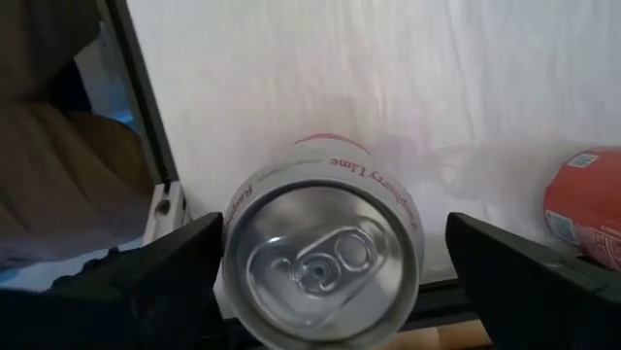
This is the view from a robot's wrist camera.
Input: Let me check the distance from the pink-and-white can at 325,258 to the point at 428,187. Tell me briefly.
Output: Straight line: 135 mm.
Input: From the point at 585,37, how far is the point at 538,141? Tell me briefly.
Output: approx 61 mm
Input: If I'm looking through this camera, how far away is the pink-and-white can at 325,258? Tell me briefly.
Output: Close to 88 mm.
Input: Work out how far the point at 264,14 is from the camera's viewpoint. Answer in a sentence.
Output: The depth is 191 mm.
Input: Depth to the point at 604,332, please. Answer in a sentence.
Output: I'd say 58 mm.
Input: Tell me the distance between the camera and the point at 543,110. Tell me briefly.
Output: 186 mm.
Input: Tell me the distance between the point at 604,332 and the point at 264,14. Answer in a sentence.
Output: I'd say 201 mm.
